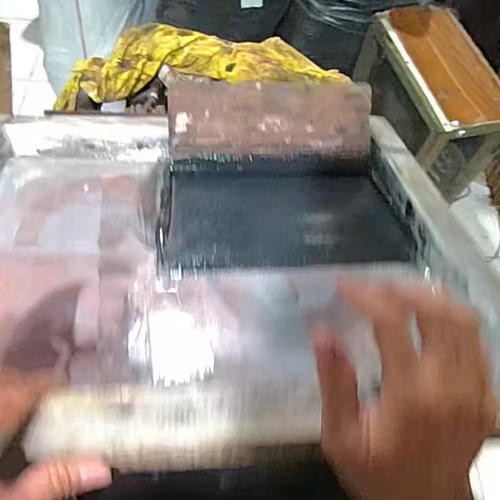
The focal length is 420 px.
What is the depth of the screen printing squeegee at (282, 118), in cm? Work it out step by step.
Endpoints: (168, 118), (368, 118)
Actual size ≈ 27.0 cm
Size in the image = 368 − 168 = 200 px
Distance = focal length × actual size / size in the image = 420 × 27.0 / 200 = 56.7 cm
